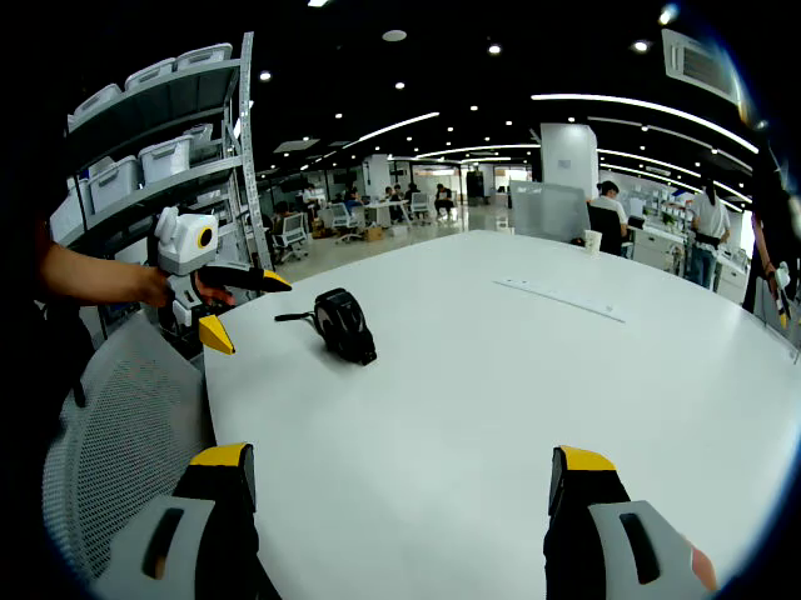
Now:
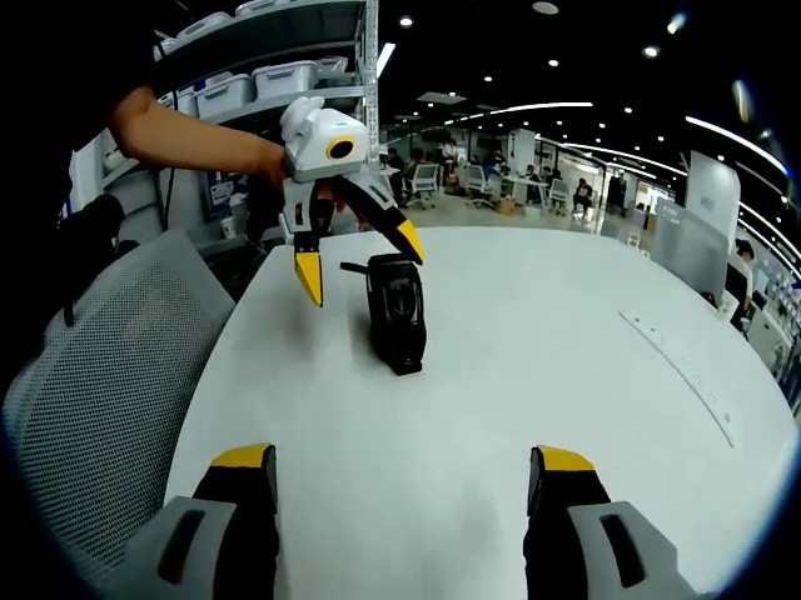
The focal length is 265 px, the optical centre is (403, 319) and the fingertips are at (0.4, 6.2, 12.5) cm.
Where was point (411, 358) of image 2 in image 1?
[368, 351]
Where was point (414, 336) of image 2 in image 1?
[365, 338]
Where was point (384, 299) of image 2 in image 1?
[340, 318]
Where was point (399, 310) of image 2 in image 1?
[354, 321]
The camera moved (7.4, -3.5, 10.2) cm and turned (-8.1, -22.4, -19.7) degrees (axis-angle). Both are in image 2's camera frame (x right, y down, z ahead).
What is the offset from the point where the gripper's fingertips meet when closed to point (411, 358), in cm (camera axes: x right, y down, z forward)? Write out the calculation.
Same point in image 1: (368, 351)
Lens distortion: small
With the camera's turn undone = (368, 351) rotated by (8.1, 22.4, 19.7) degrees = (469, 318)
Disparity in x = 469 − 411 = 58 px
Pixels from centre = 469 − 403 = 66 px
Depth = (focal length × move right − pixels from centre × move ahead) ÷ disparity = (265 × 7.4 − 66 × 10.2) ÷ 58 = (1961 − 673.2) ÷ 58 = 1287.8 ÷ 58 = 22.2 cm
Right of the camera = (x − centre x) × depth ÷ focal length = (411 − 403) × 22.2 ÷ 265 = 0.7 cm
Down from the camera = (y − centre y) × depth ÷ focal length = (358 − 319) × 22.2 ÷ 265 = 3.3 cm
Offset = (right, down, depth) − fingertips = (0.7, 3.3, 22.2) − (0.4, 6.2, 12.5) = (0.3, -2.9, 9.7) cm
Is that point where the fingertips would close? no
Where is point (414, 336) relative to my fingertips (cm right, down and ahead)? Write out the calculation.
Same point in image 1: (365, 338)
Lens distortion: small
With the camera's turn undone = (365, 338) rotated by (8.1, 22.4, 19.7) degrees = (471, 305)
Disparity in x = 471 − 414 = 57 px
Pixels from centre = 471 − 403 = 68 px
Depth = (focal length × move right − pixels from centre × move ahead) ÷ disparity = (265 × 7.4 − 68 × 10.2) ÷ 57 = (1961 − 693.6) ÷ 57 = 1267.4 ÷ 57 = 22.2 cm
Right of the camera = (x − centre x) × depth ÷ focal length = (414 − 403) × 22.2 ÷ 265 = 0.9 cm
Down from the camera = (y − centre y) × depth ÷ focal length = (336 − 319) × 22.2 ÷ 265 = 1.4 cm
Offset = (right, down, depth) − fingertips = (0.9, 1.4, 22.2) − (0.4, 6.2, 12.5) = (0.5, -4.8, 9.7) cm
Is that point where the fingertips would close? no
